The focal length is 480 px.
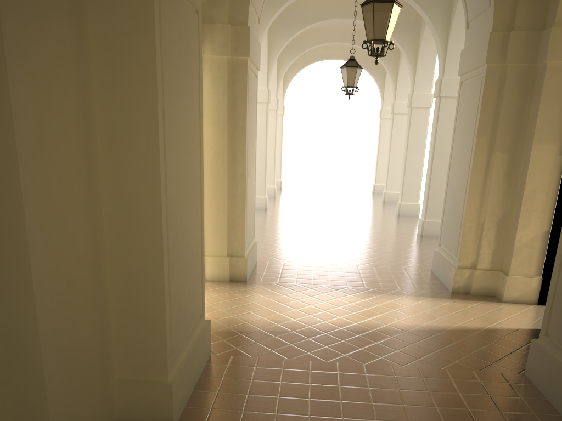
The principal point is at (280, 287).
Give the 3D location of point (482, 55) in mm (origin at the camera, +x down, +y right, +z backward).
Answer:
(-3534, 3061, -7313)

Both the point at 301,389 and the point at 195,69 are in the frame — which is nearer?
the point at 195,69

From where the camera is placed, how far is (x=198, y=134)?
4.59 meters

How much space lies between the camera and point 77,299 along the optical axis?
3292mm

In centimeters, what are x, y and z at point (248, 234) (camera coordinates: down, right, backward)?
(-94, -58, -858)

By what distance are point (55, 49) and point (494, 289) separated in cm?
727

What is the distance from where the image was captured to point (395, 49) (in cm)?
1877

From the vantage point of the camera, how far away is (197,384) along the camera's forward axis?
4823 millimetres

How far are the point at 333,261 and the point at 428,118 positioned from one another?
8.58m

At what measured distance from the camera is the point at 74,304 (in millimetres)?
3249

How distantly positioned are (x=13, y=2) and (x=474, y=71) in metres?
7.23

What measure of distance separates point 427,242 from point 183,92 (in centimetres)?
956

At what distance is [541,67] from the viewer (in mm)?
6919

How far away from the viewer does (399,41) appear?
50.1 feet

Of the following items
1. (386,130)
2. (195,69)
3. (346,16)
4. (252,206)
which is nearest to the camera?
(195,69)

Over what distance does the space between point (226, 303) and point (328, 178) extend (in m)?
26.9

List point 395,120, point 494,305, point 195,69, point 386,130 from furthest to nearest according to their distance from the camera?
point 386,130 → point 395,120 → point 494,305 → point 195,69

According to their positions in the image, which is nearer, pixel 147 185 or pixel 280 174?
pixel 147 185

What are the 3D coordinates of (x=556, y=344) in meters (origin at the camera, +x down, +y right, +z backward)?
(0.57, 2.75, -4.80)

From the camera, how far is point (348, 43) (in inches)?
741

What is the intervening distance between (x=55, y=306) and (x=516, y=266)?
692 cm

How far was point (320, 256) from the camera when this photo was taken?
1037cm
